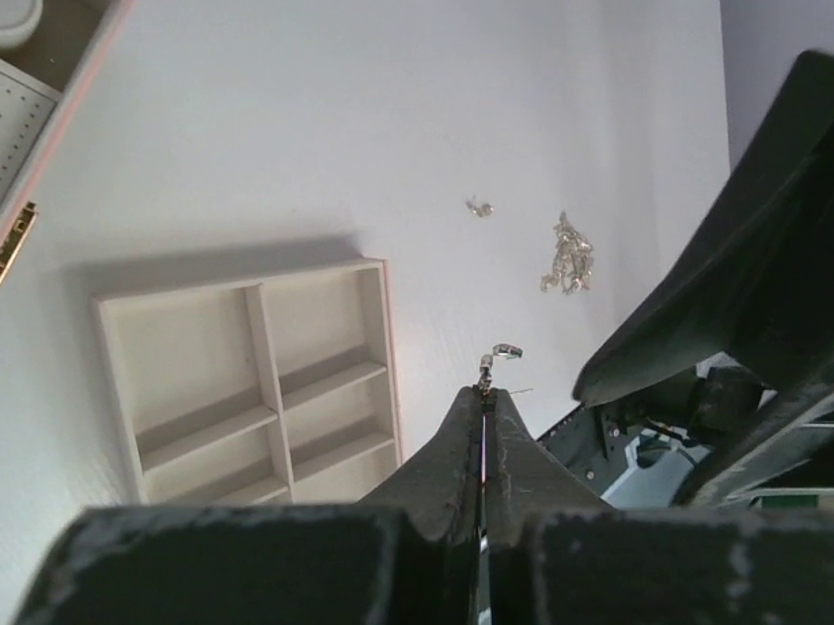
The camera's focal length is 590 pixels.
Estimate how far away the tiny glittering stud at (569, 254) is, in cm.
56.4
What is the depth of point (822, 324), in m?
0.18
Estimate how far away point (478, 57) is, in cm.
45.6
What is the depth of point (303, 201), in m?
0.38
